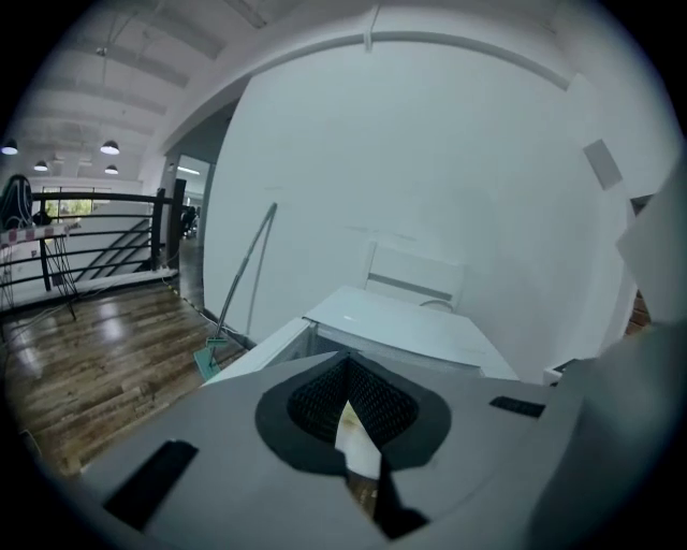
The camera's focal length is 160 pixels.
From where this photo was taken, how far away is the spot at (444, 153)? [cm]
Somewhere near 46.1 centimetres.

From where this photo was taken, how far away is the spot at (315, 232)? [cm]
Somewhere near 67.0 centimetres.

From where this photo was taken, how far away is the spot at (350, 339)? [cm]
Somewhere near 28.4 centimetres.

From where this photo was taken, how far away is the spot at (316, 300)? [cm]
Somewhere near 70.8 centimetres.

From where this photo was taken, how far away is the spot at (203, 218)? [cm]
Somewhere near 346.5 centimetres.

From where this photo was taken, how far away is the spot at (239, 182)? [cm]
Somewhere near 78.6 centimetres.

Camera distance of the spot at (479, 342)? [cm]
Somewhere near 30.8 centimetres.

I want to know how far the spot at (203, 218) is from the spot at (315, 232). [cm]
Estimated: 485.8 centimetres.

